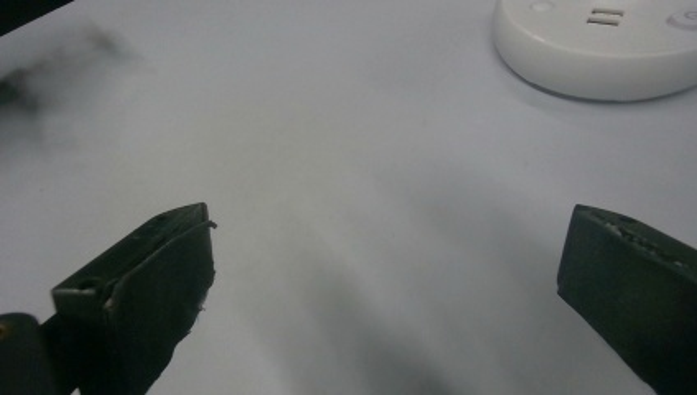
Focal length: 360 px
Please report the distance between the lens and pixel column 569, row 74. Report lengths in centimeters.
Roughly 17.6 cm from the viewpoint.
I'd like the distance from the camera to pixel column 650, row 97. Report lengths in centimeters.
The depth is 17.2 cm.
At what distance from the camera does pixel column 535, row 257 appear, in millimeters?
Roughly 146 mm.
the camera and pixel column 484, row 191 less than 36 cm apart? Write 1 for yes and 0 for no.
1
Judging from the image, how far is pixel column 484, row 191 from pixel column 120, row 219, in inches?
The distance is about 7.9 in.
